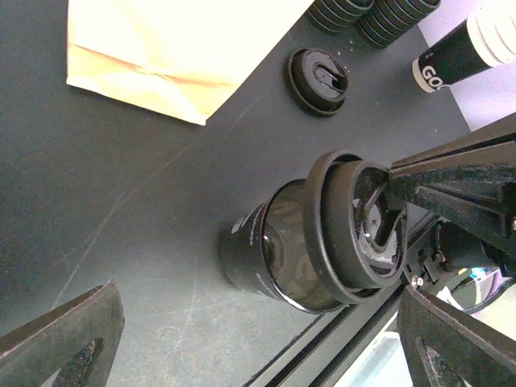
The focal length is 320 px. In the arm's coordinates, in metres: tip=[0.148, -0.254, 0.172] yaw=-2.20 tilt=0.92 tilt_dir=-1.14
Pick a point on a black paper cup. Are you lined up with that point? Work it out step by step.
Black paper cup: pixel (264, 254)
Going straight down, the gripper lands at: (141, 301)
Gap right in the image: about 0.046 m
Gap up in the image: about 0.026 m
Image right, in the arm's axes = (cos(yaw), sin(yaw)) = (cos(-2.20), sin(-2.20)) = (-0.589, -0.808)
Image up, in the arm's axes = (-sin(yaw), cos(yaw)) = (0.808, -0.589)
Move = gap right * image right + gap up * image up = 0.046 * (-0.589, -0.808) + 0.026 * (0.808, -0.589) = (-0.006, -0.052) m
Goal = tip + move = (0.148, -0.254) + (-0.006, -0.052) = (0.142, -0.306) m
Distance to move = sqrt((-0.006)^2 + (-0.052)^2) = 0.052 m
Lined up (within 0.02 m)? 0.052 >= 0.02, so no
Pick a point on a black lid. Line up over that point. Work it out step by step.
Black lid: pixel (318, 78)
Going straight down, the gripper lands at: (141, 301)
Gap right in the image: about 0.160 m
Gap up in the image: about 0.243 m
Image right, in the arm's axes = (cos(yaw), sin(yaw)) = (cos(-2.20), sin(-2.20)) = (-0.589, -0.808)
Image up, in the arm's axes = (-sin(yaw), cos(yaw)) = (0.808, -0.589)
Move = gap right * image right + gap up * image up = 0.160 * (-0.589, -0.808) + 0.243 * (0.808, -0.589) = (0.102, -0.272) m
Goal = tip + move = (0.148, -0.254) + (0.102, -0.272) = (0.250, -0.526) m
Distance to move = sqrt(0.102^2 + (-0.272)^2) = 0.290 m
Lined up before moving (within 0.02 m)? 0.290 >= 0.02, so no
